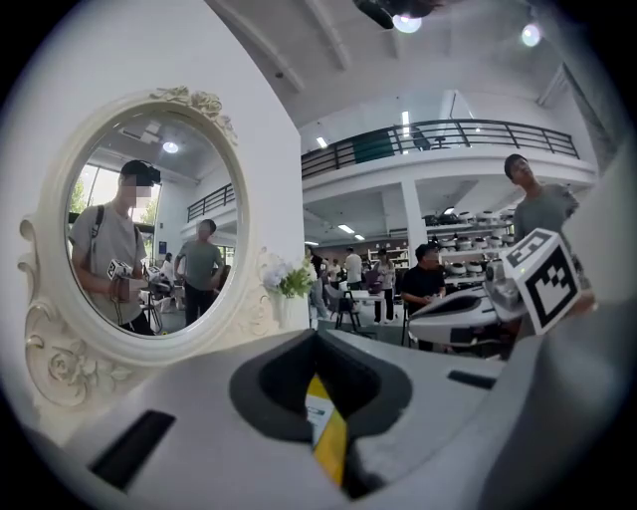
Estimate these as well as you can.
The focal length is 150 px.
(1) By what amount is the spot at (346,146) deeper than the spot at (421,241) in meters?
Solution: 0.74 metres
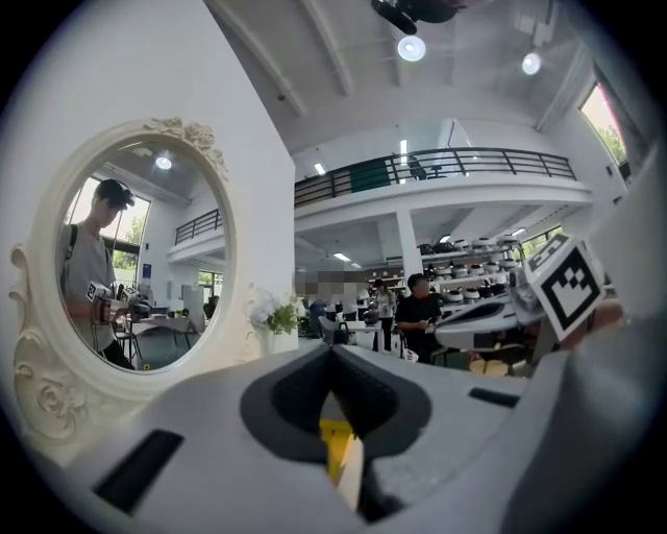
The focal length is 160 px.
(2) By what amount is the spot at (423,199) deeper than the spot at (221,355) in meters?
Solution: 1.96 metres
